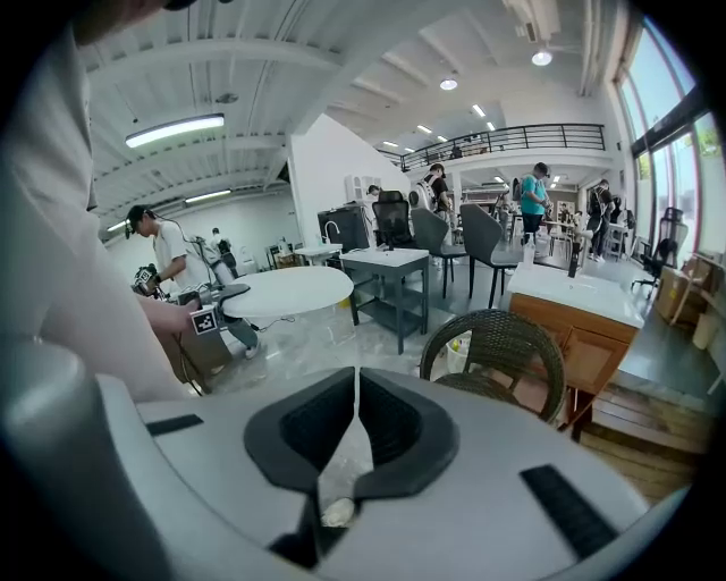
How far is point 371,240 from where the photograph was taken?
10.117 feet

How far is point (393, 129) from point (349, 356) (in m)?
6.347

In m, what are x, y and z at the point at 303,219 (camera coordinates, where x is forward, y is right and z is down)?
(2.648, -0.953, -1.088)

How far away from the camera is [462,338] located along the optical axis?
1040 mm

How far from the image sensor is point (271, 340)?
68.83 inches

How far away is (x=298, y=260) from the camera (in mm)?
3341

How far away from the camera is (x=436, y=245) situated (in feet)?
4.356

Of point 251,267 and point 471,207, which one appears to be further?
point 251,267

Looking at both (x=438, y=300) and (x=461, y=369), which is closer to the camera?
(x=461, y=369)

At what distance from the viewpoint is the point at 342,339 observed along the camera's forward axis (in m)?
1.656

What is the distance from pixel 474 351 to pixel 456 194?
6.713 meters

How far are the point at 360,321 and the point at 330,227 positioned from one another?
1396 millimetres

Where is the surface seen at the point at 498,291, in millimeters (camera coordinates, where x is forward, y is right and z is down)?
(1429, 1357, 56)

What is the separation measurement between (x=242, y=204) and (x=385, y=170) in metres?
4.474

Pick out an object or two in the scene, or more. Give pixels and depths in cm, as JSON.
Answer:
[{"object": "chair", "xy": [499, 339], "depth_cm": 58.9}, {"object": "white table", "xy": [285, 293], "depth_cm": 45.4}]

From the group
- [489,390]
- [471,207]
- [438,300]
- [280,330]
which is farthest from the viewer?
[280,330]

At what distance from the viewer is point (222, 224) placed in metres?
4.152

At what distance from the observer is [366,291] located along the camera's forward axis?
1.652m
